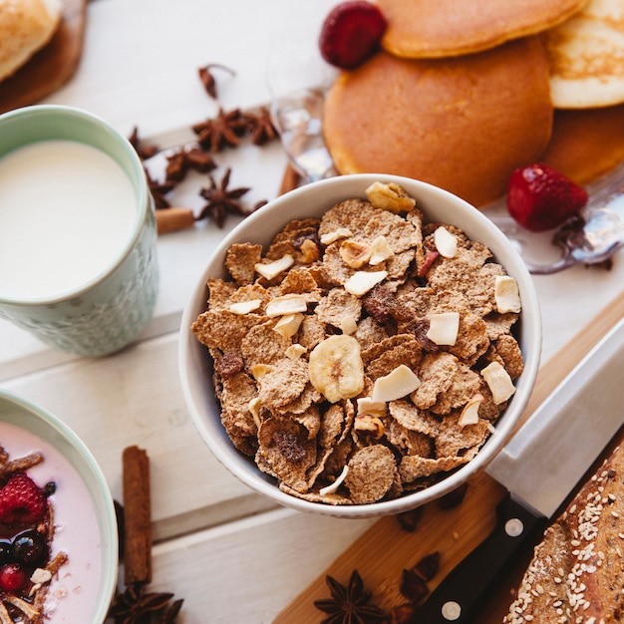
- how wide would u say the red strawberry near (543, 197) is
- approximately 30 millimetres
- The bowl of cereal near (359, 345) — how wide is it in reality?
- approximately 141 millimetres
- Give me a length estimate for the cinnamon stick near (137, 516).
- approximately 61 millimetres
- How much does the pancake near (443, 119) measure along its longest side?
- approximately 106 millimetres
